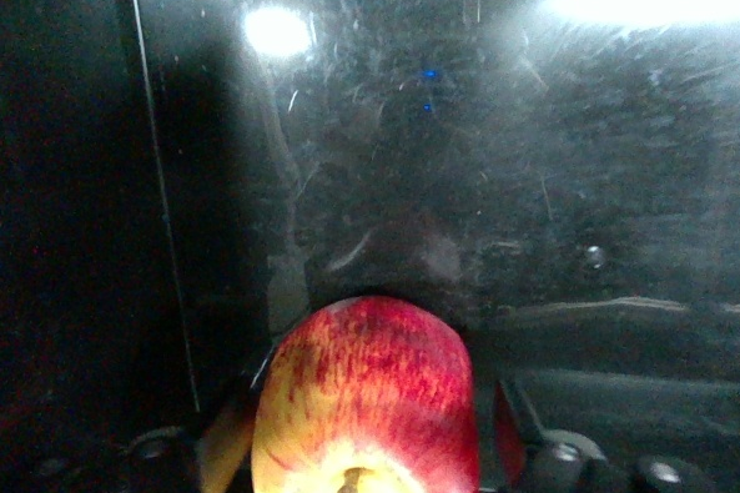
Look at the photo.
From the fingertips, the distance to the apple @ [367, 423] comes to 5.4 cm.
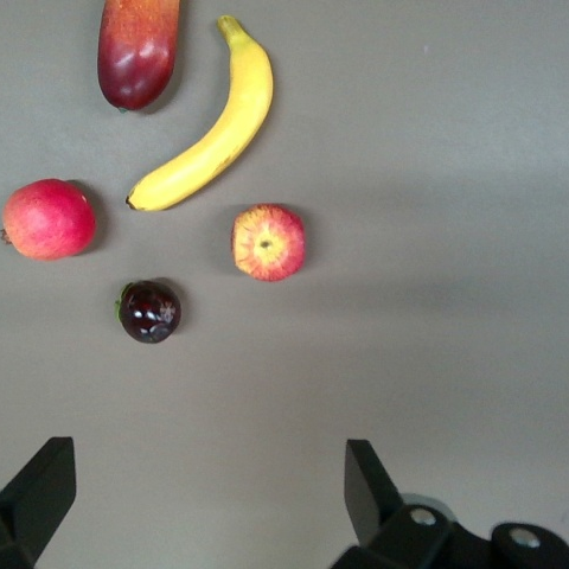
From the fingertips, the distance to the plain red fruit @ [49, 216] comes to 30.7 cm.
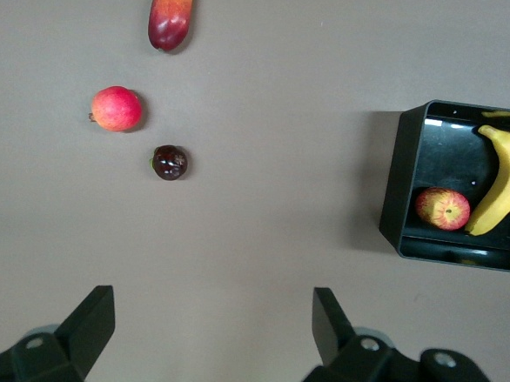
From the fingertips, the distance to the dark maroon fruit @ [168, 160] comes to 41.9 cm.
